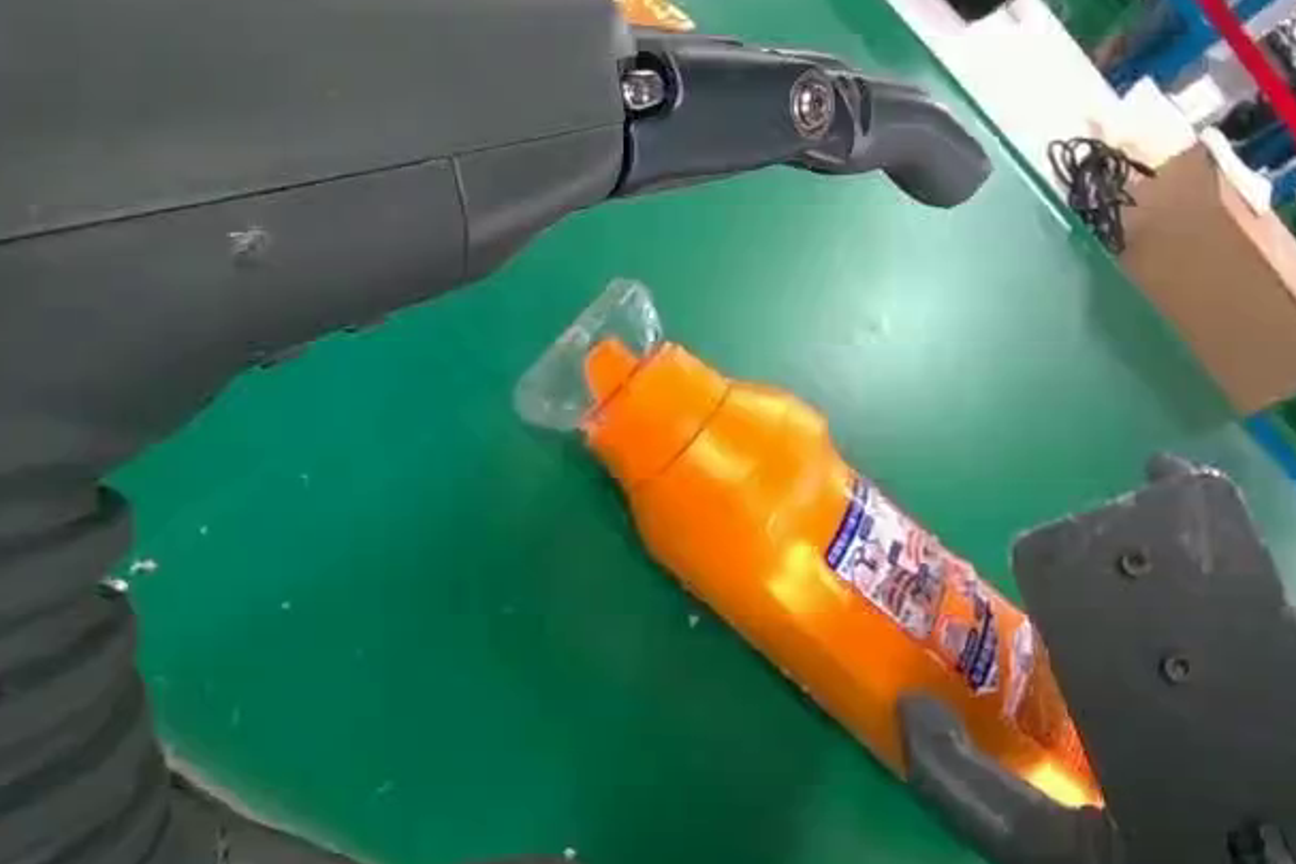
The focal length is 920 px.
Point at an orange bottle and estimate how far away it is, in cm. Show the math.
Location: (784, 538)
Endpoints: (753, 646), (891, 505)
Apparent span = √((891 - 753)² + (646 - 505)²) = 197 px
True span ≈ 7.1 cm
Distance from the camera = focal length · true span / apparent span = 920 · 7.1 / 197 = 33.2 cm
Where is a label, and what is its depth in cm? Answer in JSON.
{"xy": [891, 560], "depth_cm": 32.6}
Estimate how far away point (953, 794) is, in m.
0.293
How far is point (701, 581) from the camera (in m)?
0.321
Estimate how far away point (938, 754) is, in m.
0.300
